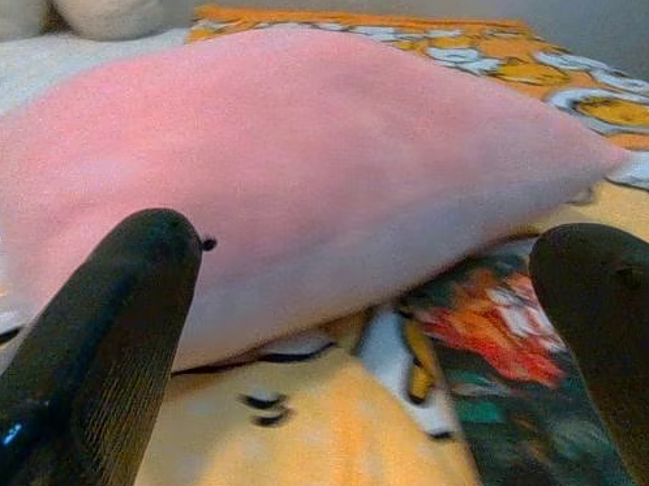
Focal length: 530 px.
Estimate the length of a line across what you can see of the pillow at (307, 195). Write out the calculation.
Physical size ≈ 16.9 cm
Edge pixels: (247, 32), (350, 311)
Size in pixels = sqrt((350 - 247)^2 + (311 - 32)^2) = 297 px
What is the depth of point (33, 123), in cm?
25.8
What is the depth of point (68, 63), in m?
0.91
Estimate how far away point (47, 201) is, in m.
0.20
